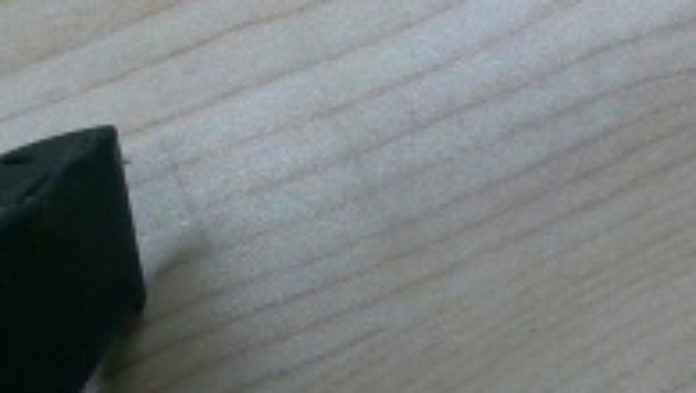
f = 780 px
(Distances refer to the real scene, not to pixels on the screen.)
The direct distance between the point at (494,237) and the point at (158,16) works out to 57 mm.
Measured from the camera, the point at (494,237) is 99 mm away.
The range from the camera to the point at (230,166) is 106 mm.
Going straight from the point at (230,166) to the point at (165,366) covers 27 mm.
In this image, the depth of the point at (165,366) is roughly 100 mm.
